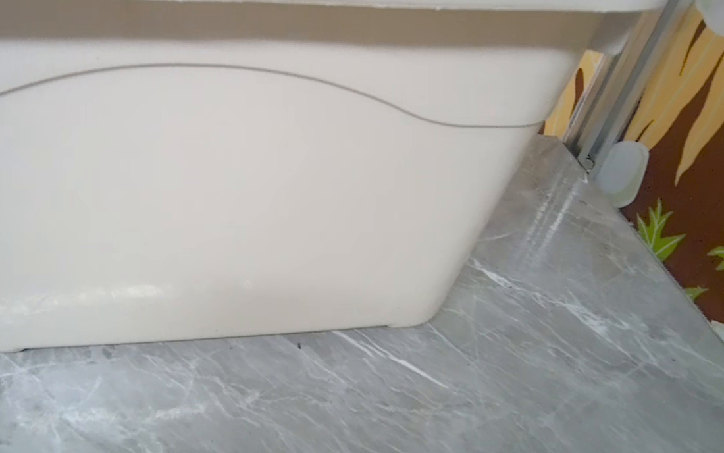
[request] Estimate the camera's range to point (500, 444).
[reply] Around 220 mm.
[request] Estimate the camera's range to point (51, 93).
[reply] Around 120 mm.
[request] Estimate the camera's range to point (500, 369).
[reply] Around 255 mm.
[request] Estimate the camera's range to point (288, 51).
[reply] Around 132 mm.
[request] Estimate the camera's range to point (307, 235).
[reply] Around 187 mm.
[request] Estimate the camera's range to point (163, 5).
[reply] Around 114 mm.
[request] How far is point (500, 444) to point (288, 51)?
[reply] Around 190 mm.
[request] Let me know the depth of point (22, 100).
[reply] Around 119 mm.
